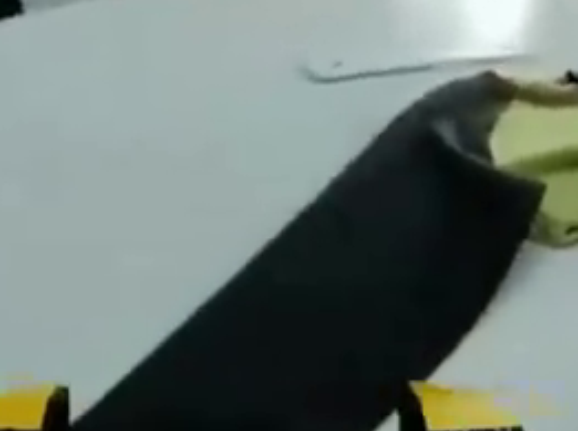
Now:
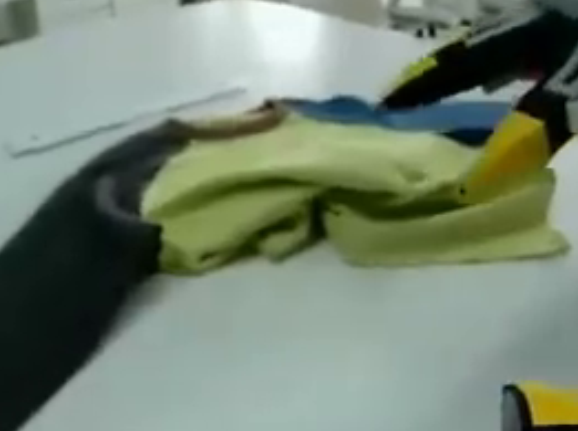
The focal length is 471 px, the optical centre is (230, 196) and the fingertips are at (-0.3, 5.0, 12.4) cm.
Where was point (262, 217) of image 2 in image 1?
out of view
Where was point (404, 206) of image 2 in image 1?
out of view
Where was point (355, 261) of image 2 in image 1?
out of view
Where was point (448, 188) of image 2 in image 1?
out of view
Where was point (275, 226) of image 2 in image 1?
out of view
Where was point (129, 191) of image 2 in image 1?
[475, 141]
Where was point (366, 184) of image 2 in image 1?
out of view
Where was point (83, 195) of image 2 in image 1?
[428, 136]
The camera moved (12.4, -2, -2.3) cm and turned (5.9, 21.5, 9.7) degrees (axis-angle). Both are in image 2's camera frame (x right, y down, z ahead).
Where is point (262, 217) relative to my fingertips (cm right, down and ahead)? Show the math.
Match in image 1: out of view, so can't triangulate
Depth by eye: about 31.6 cm
Right of the camera = (x - centre x) * depth / focal length = (262 - 230) * 31.6 / 471 = 2.1 cm
Down from the camera = (y - centre y) * depth / focal length = (217 - 196) * 31.6 / 471 = 1.4 cm
Offset = (right, down, depth) - fingertips = (2.1, 1.4, 31.6) - (-0.3, 5.0, 12.4) = (2.4, -3.6, 19.2) cm
Would closing now pinch that exact spot? no
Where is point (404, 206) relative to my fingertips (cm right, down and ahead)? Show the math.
Match in image 1: out of view, so can't triangulate
Depth by eye: about 30.5 cm
Right of the camera: about 11.8 cm
Down from the camera: about 0.7 cm
Offset = (right, down, depth) - fingertips = (11.8, 0.7, 30.5) - (-0.3, 5.0, 12.4) = (12.1, -4.3, 18.1) cm
Would closing now pinch that exact spot? no
